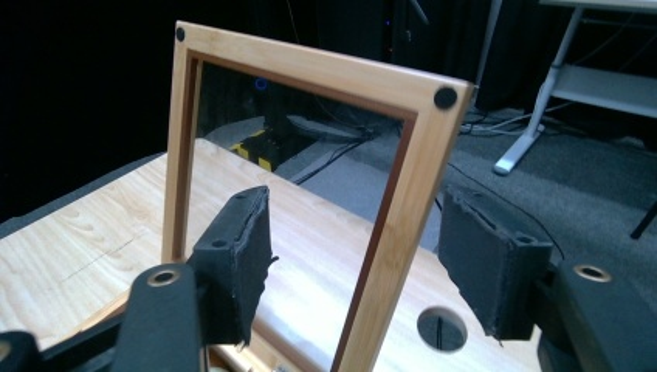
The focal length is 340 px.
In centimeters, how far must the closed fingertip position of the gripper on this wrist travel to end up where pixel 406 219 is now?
7.1

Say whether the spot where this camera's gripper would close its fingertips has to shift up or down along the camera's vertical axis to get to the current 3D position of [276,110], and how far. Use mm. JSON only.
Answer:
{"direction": "up", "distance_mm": 57}

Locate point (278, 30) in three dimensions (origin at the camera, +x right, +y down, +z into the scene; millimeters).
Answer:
(-209, -653, 1409)

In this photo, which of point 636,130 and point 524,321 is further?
point 636,130

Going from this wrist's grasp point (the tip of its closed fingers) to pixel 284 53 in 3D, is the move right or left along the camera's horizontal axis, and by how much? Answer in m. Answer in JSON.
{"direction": "left", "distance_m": 0.035}

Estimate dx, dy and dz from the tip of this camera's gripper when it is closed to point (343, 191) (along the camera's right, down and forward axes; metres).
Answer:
(0.001, -0.003, 0.104)

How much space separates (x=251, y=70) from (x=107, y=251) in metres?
0.369

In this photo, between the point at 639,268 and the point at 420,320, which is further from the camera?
the point at 639,268

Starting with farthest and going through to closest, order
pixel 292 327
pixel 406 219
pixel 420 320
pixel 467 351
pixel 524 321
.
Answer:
pixel 420 320
pixel 467 351
pixel 292 327
pixel 406 219
pixel 524 321

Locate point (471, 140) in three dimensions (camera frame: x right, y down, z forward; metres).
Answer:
(0.740, -0.235, 1.729)

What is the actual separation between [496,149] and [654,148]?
726mm

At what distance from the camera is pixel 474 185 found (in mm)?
1468

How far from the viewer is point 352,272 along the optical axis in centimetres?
21.3

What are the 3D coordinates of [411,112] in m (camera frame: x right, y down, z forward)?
(0.041, -0.036, 0.165)

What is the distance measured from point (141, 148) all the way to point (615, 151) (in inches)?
84.98

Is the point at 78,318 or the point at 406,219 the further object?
the point at 78,318

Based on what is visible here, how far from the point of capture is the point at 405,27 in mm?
1391

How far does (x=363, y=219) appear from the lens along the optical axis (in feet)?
0.673

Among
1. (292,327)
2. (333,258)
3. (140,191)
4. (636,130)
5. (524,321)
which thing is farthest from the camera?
(636,130)

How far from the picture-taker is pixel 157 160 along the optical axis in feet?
1.995

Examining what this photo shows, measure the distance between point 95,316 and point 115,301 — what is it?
0.018 meters

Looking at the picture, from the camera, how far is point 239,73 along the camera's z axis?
0.235 m

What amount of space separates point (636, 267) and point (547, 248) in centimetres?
146.1

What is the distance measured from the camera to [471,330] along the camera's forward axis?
343mm

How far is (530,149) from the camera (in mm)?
1647

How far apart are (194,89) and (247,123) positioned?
6.1 cm

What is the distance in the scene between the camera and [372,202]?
0.201 meters
